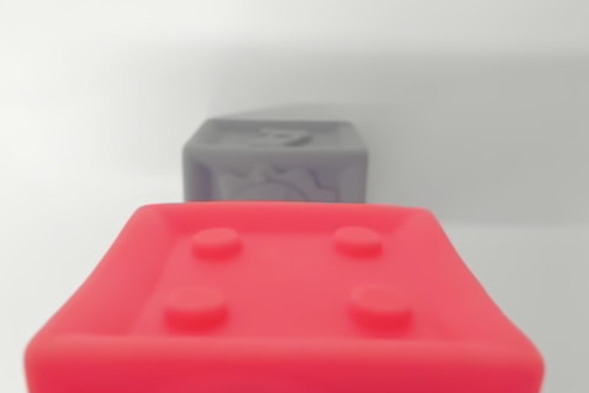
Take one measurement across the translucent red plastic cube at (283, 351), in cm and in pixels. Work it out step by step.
Physical size ≈ 5.7 cm
Opposite edges: (28, 351), (536, 351)
Size in the image = 536 - 28 = 508 px
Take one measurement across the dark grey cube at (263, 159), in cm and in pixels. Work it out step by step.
Physical size ≈ 5.3 cm
Opposite edges: (183, 158), (366, 162)
Size in the image = √((366 - 183)² + (162 - 158)²) = 183 px
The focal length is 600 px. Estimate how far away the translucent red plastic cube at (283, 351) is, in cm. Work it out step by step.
Depth = focal length · physical size / size in the image = 600 · 5.7 / 508 = 6.7 cm
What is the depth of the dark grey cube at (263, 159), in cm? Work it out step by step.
Depth = focal length · physical size / size in the image = 600 · 5.3 / 183 = 17.4 cm
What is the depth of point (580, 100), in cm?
22.1
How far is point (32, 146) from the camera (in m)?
0.227
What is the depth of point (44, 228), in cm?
23.7
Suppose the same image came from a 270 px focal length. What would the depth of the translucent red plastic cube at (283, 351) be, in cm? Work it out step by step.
Depth = focal length · physical size / size in the image = 270 · 5.7 / 508 = 3.0 cm
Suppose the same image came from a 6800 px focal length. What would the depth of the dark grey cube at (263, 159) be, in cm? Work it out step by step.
Depth = focal length · physical size / size in the image = 6800 · 5.3 / 183 = 196.9 cm
